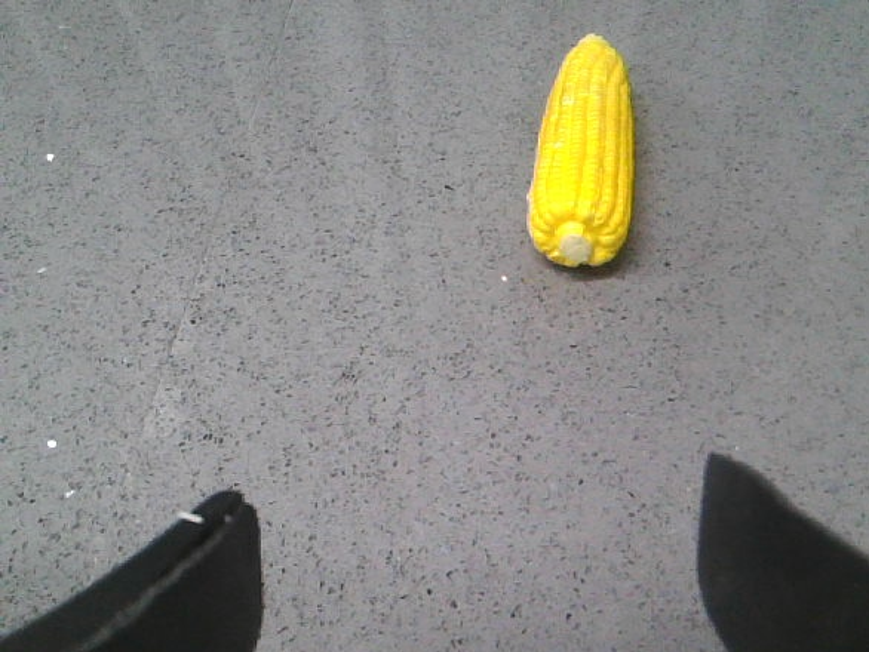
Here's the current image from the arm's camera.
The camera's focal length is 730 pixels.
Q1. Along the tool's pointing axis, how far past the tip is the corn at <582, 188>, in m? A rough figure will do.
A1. About 0.25 meters.

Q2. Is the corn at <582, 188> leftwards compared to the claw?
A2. no

